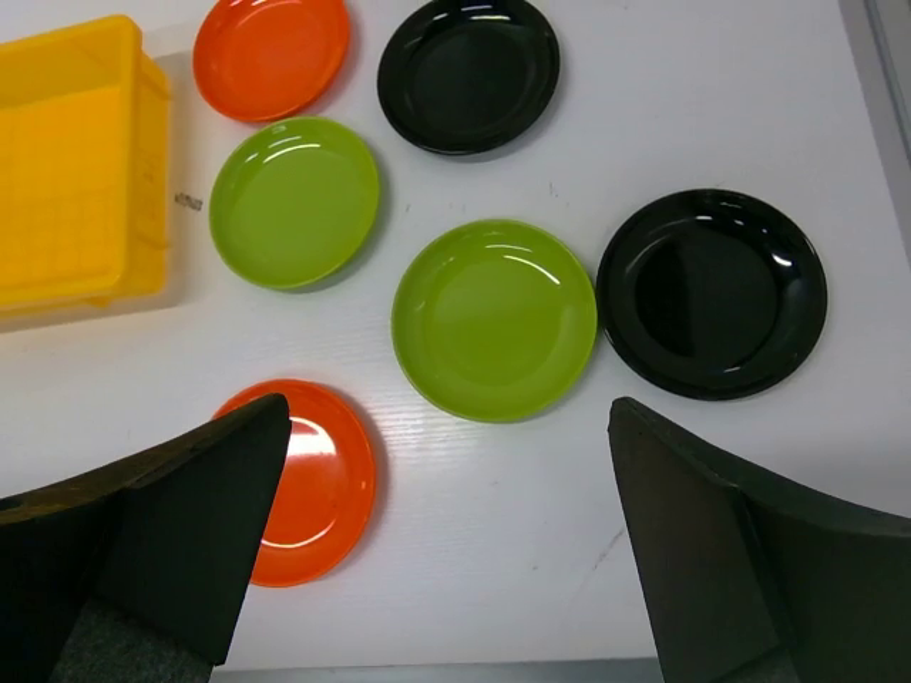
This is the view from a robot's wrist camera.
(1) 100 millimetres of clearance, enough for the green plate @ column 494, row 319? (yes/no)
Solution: no
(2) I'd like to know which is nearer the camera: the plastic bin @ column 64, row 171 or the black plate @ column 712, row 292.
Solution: the black plate
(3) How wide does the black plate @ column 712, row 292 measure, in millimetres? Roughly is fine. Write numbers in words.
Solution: one hundred fifty-two millimetres
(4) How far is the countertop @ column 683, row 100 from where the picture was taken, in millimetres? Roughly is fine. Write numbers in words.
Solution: four hundred thirty millimetres
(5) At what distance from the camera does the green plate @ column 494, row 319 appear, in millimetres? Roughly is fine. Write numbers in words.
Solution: four hundred twenty-one millimetres
